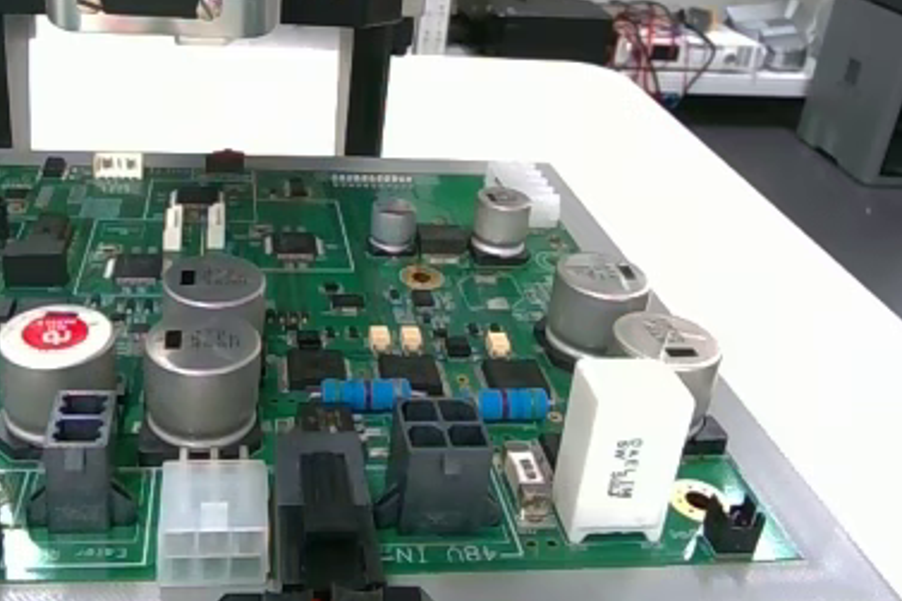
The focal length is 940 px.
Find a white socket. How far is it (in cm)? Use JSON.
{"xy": [211, 525], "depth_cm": 12.6}
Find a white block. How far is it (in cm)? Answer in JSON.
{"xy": [618, 448], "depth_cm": 12.8}
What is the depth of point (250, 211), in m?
0.231
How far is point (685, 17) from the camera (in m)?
2.838
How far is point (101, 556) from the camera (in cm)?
12.8
